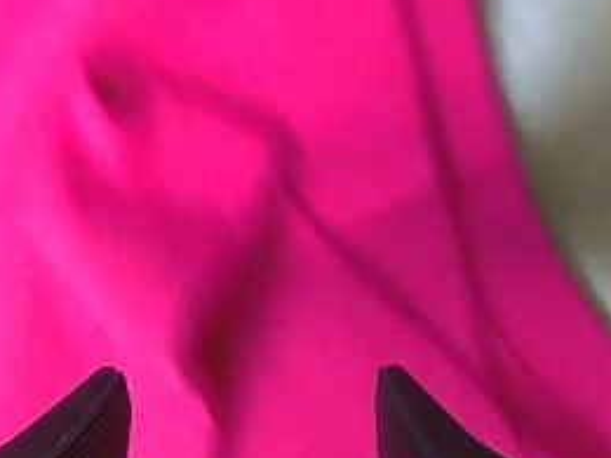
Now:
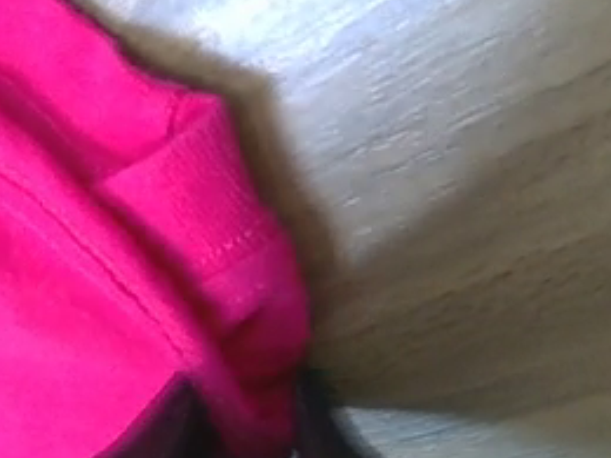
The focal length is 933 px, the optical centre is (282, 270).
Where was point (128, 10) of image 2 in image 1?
out of view
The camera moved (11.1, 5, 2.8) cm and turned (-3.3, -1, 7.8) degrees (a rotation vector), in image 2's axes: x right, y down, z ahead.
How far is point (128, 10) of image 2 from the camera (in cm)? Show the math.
Same point in image 1: out of view, so can't triangulate
Depth by eye ≈ 13.2 cm
